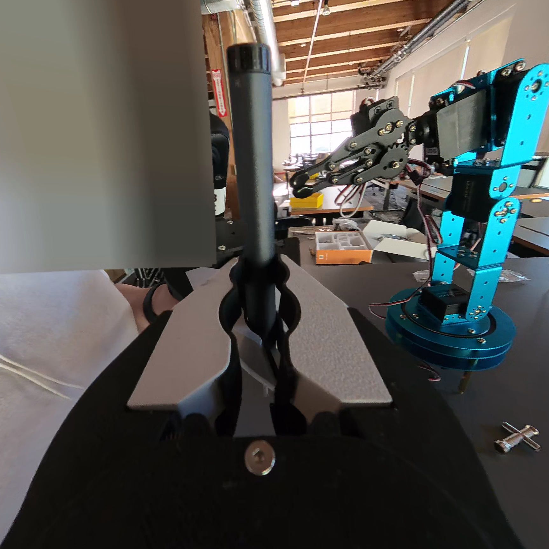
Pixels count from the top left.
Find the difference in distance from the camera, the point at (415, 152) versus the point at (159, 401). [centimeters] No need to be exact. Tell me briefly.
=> Something like 22cm.
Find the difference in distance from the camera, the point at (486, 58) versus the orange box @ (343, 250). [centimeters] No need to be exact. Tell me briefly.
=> Something like 318cm.
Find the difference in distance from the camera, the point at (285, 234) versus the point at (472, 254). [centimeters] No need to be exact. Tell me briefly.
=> Something like 262cm.
